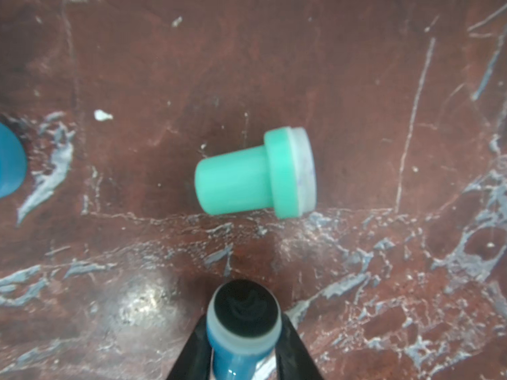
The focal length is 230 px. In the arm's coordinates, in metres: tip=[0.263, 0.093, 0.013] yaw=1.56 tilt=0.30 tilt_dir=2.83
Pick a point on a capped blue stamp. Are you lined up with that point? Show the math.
Capped blue stamp: at (236, 368)
Spot straight below the gripper: (244, 325)
Gap right in the image ≈ -0.004 m
Gap up in the image ≈ 0.001 m
Image right, in the arm's axes = (cos(yaw), sin(yaw)) = (cos(1.56), sin(1.56)) = (0.011, 1.000)
Image up, in the arm's axes = (-sin(yaw), cos(yaw)) = (-1.000, 0.011)
Move = gap right * image right + gap up * image up = -0.004 * (0.011, 1.000) + 0.001 * (-1.000, 0.011) = (-0.001, -0.004) m
Target = tip + move = (0.263, 0.093) + (-0.001, -0.004) = (0.262, 0.089) m
Length of the move = sqrt((-0.001)^2 + (-0.004)^2) = 0.004 m
Lined up (within 0.02 m)? 0.004 < 0.02, so yes
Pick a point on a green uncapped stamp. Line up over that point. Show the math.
Green uncapped stamp: at (254, 173)
Spot straight below the gripper: (244, 325)
Gap right in the image ≈ 0.000 m
Gap up in the image ≈ 0.062 m
Image right, in the arm's axes = (cos(yaw), sin(yaw)) = (cos(1.56), sin(1.56)) = (0.011, 1.000)
Image up, in the arm's axes = (-sin(yaw), cos(yaw)) = (-1.000, 0.011)
Move = gap right * image right + gap up * image up = 0.000 * (0.011, 1.000) + 0.062 * (-1.000, 0.011) = (-0.062, 0.001) m
Target = tip + move = (0.263, 0.093) + (-0.062, 0.001) = (0.201, 0.094) m
Length of the move = sqrt((-0.062)^2 + 0.001^2) = 0.062 m
Lined up before moving (within 0.02 m)? 0.062 >= 0.02, so no
